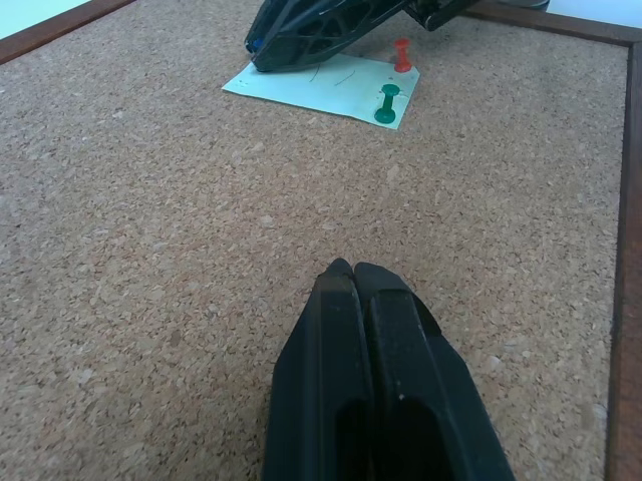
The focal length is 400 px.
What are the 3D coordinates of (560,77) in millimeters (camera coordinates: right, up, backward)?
(109, 76, -176)

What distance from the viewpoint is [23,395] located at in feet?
0.289

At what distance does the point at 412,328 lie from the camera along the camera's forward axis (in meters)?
0.070

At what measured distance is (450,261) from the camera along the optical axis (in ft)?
0.367

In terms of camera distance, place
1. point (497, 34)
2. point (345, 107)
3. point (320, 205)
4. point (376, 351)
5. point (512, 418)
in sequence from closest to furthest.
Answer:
point (376, 351) → point (512, 418) → point (320, 205) → point (345, 107) → point (497, 34)

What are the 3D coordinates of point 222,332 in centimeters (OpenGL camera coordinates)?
(-2.4, -2.2, -9.8)

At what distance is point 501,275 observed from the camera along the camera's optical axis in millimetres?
109

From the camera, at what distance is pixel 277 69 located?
0.175m

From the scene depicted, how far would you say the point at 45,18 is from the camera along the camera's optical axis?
0.214 metres

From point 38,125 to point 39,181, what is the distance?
0.116 feet

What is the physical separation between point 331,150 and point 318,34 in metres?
0.060

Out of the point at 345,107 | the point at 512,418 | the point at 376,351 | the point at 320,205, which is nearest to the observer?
the point at 376,351

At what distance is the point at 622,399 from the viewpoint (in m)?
0.088

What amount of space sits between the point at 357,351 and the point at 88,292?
0.080 meters

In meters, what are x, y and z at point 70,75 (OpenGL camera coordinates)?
(-0.113, 0.076, -0.176)

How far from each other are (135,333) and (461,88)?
15.7 cm

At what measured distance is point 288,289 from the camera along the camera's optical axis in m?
0.106

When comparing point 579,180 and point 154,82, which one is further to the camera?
point 154,82

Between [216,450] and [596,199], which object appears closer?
[216,450]

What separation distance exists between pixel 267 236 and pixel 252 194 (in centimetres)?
1.9

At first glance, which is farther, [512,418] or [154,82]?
[154,82]

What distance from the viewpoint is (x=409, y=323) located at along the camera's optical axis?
72mm
